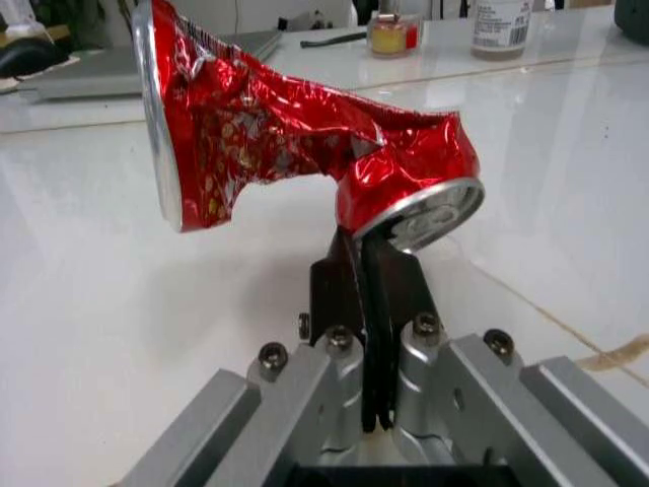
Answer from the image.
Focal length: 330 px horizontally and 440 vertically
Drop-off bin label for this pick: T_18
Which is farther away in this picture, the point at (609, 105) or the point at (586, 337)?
point at (609, 105)
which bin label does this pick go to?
T_18
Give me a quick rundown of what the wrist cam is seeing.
A gripper with black fingertips and silver linkages is in front, with a crumpled red can at its tips. Behind it is a glossy white surface with thin brownish lines and a brown stain on the right. A few items sit at the back, including a grey flat object on the left and a bottle with a barcode label.
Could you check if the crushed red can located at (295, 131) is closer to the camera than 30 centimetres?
yep
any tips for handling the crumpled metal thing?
Grip gently; watch for sharp torn edges.
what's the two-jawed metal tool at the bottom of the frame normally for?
Gripping and holding objects.
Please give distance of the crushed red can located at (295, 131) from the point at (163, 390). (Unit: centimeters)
9.2
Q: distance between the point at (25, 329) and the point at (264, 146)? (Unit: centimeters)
14.0
